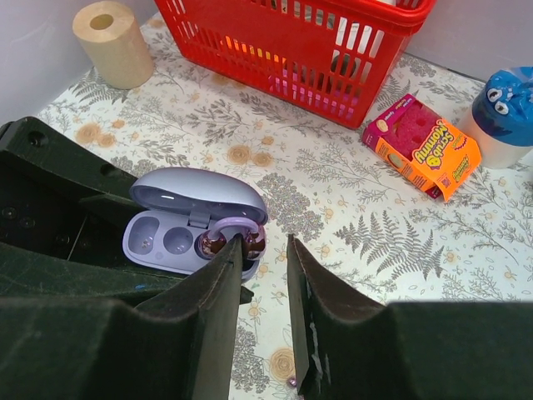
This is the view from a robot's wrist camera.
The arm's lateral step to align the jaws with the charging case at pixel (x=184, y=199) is 1.4 in left.
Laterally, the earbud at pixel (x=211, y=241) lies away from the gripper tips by 0.9 in left.
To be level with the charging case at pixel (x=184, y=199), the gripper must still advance 0.5 in.
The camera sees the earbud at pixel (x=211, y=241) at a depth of 5.9 in.
